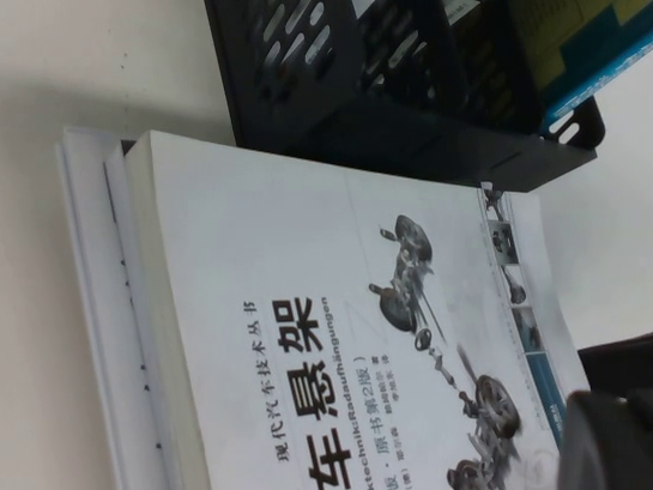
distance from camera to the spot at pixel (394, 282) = 34.4 cm.
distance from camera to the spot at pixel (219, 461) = 24.6 cm.
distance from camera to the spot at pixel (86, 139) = 28.8 cm.
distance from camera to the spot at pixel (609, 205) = 71.3 cm.
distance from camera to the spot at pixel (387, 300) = 33.6 cm.
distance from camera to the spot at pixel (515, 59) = 47.5 cm.
